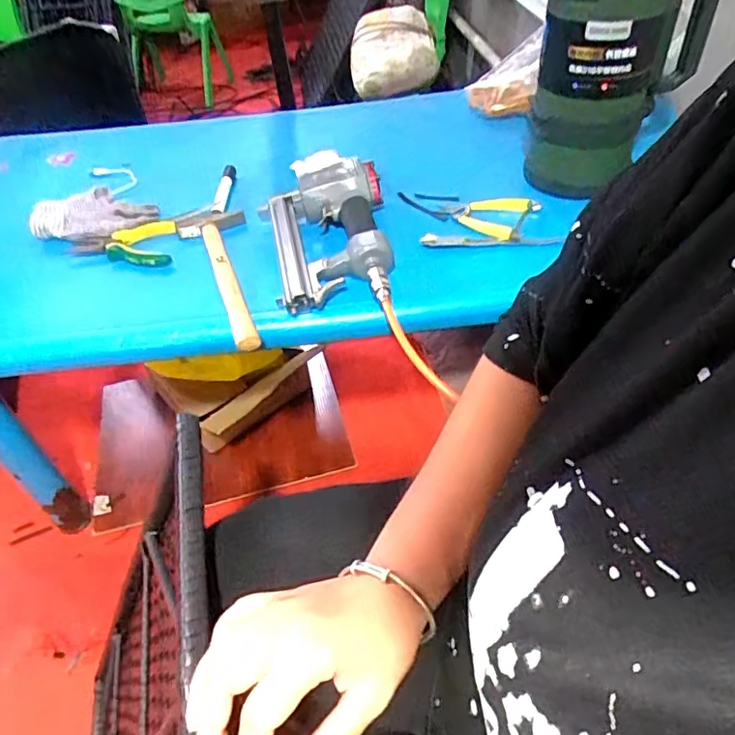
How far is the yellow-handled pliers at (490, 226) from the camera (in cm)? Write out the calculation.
Edges: (454, 210), (537, 210)
Real size parallel to the image plane ≈ 11.2 cm
Size in pixels = 537 − 454 = 83 px
Focal length ≈ 540 px
Depth = focal length × real size ÷ size in pixels = 540 × 11.2 ÷ 83 = 72.9 cm
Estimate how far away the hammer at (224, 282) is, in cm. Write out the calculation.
Edges: (203, 217), (246, 351)
Real size parallel to the image plane ≈ 17.5 cm
Size in pixels = √((246 − 203)² + (351 − 217)²) = 141 px
Depth = focal length × real size ÷ size in pixels = 540 × 17.5 ÷ 141 = 67.0 cm
